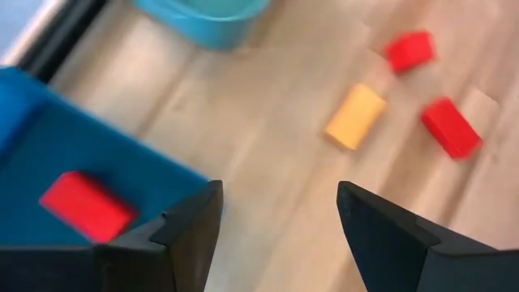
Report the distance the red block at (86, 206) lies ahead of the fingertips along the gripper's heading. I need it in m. 0.074 m.
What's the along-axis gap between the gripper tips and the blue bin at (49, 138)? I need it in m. 0.119 m.
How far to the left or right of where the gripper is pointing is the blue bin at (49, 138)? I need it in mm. Left by 196 mm.
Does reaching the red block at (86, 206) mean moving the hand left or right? Left.
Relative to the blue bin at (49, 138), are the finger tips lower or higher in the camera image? Lower.
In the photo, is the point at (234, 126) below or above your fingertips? Above.
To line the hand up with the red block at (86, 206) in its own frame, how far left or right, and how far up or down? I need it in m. Left by 0.144 m; down by 0.054 m.
